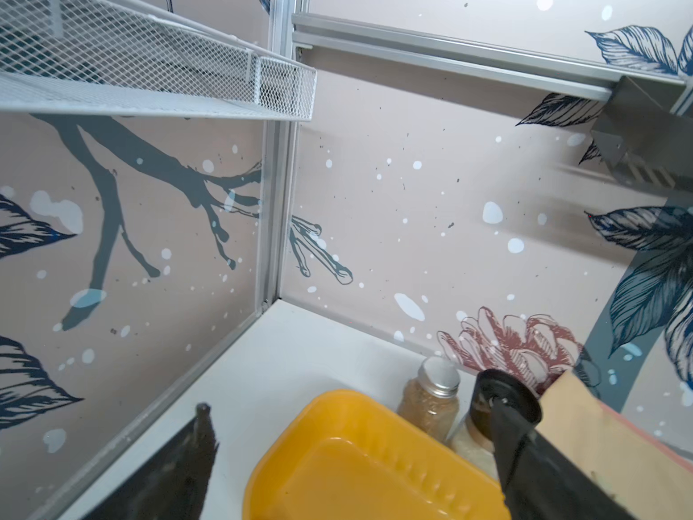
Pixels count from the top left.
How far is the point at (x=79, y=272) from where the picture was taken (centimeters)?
28.1 cm
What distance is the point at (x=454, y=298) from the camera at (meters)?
0.513 m
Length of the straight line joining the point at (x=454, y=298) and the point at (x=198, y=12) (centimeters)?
49.8 cm
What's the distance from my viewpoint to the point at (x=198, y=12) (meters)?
0.305 m
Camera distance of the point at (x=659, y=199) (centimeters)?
38.3 cm
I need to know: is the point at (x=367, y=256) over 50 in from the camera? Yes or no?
no
